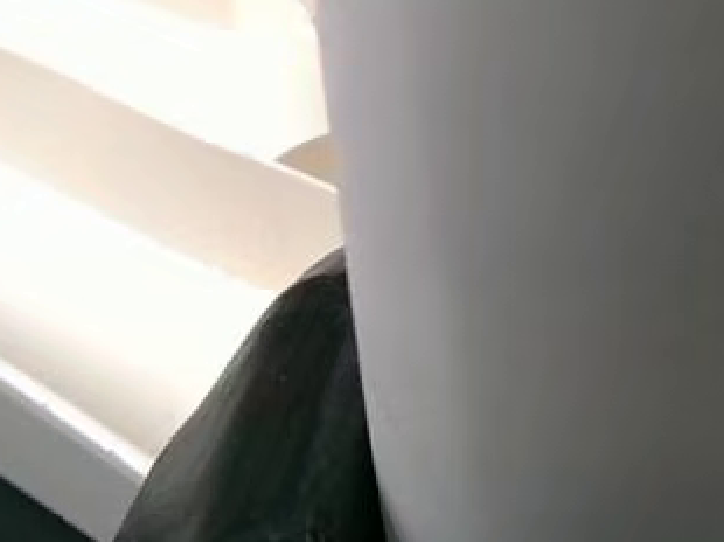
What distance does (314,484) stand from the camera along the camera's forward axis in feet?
0.195

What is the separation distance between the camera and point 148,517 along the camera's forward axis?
0.062 meters

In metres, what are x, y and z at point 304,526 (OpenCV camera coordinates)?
(-0.003, 0.015, 0.058)

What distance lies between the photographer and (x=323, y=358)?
2.63 inches

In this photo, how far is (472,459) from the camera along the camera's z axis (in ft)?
0.179

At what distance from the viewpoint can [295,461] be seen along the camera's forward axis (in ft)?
0.198

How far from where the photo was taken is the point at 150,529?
2.41 inches

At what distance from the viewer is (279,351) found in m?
0.068

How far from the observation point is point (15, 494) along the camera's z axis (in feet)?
0.590

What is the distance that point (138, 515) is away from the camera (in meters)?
0.063
